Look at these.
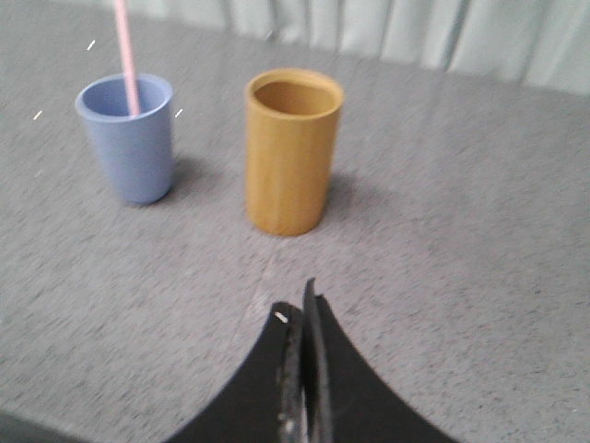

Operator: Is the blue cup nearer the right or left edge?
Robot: left
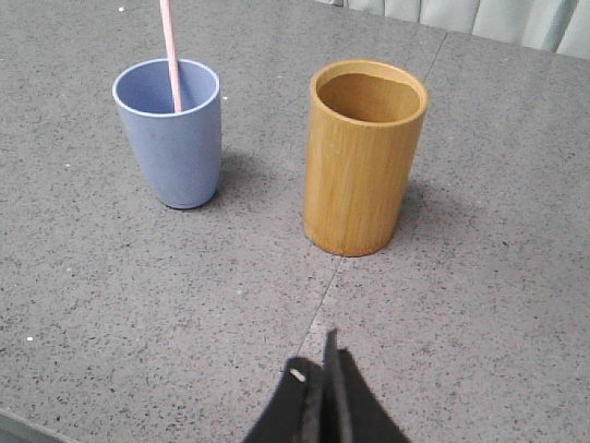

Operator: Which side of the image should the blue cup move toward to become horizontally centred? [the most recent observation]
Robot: right
